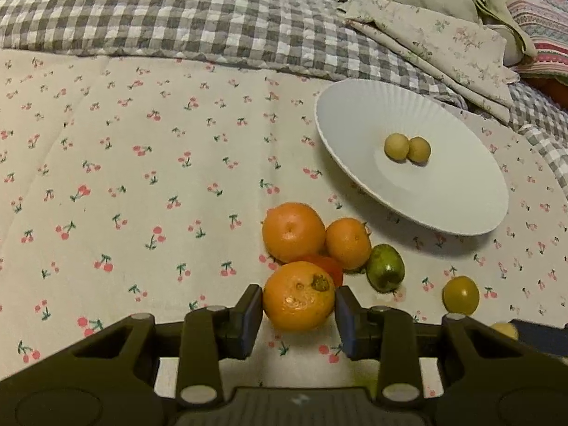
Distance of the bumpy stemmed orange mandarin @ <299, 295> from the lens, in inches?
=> 5.5
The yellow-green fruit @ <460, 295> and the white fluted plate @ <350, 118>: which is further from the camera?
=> white fluted plate
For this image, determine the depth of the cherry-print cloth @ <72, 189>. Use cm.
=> 22.7
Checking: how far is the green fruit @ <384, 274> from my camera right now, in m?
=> 0.234
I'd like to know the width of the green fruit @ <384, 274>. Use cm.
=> 2.9
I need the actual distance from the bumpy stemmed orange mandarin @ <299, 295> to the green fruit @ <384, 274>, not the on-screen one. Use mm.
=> 112
